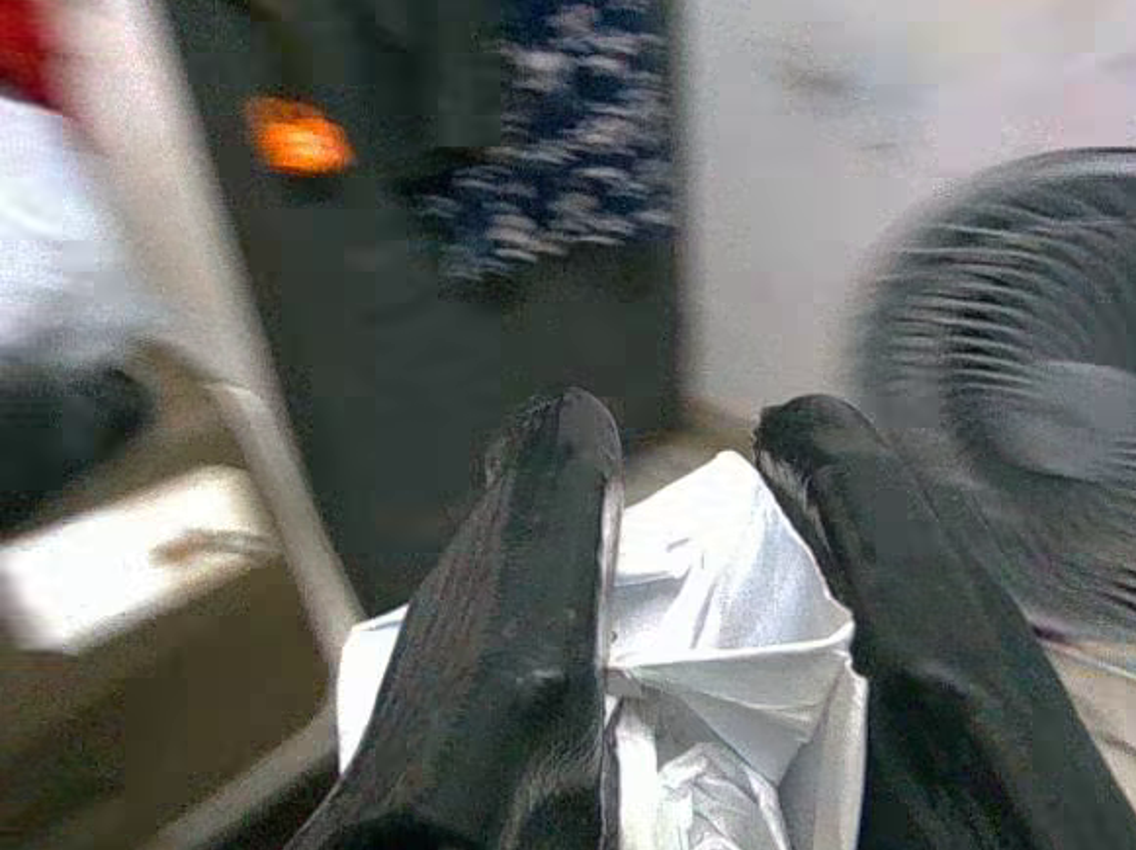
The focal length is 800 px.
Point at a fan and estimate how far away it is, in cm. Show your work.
Pixel: (1058, 337)
Endpoints: (1054, 155), (1054, 630)
Apparent size = 630 - 155 = 475 px
True size ≈ 25.4 cm
Depth = focal length · true size / apparent size = 800 · 25.4 / 475 = 42.8 cm
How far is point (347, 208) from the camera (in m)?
0.942
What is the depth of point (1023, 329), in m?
0.424
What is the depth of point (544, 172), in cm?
109.4
